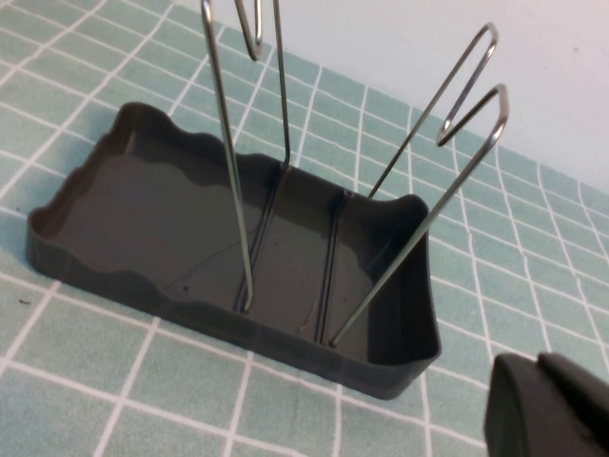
Compare the spot at column 216, row 141 with the spot at column 299, row 420: which one is closer to the camera? Use a full sentence.
Measured from the camera, the closer of the spot at column 216, row 141 and the spot at column 299, row 420 is the spot at column 299, row 420.

Find the distance between the spot at column 79, row 434 and the camera. A rough figure will do. Use a full sentence.
The spot at column 79, row 434 has a depth from the camera of 23 cm.

The spot at column 389, row 239 and the spot at column 304, row 15: how much farther off is the second one? A rough figure will do. Use a full sentence.
The spot at column 304, row 15 sits deeper in the scene than the spot at column 389, row 239, by 14 cm.

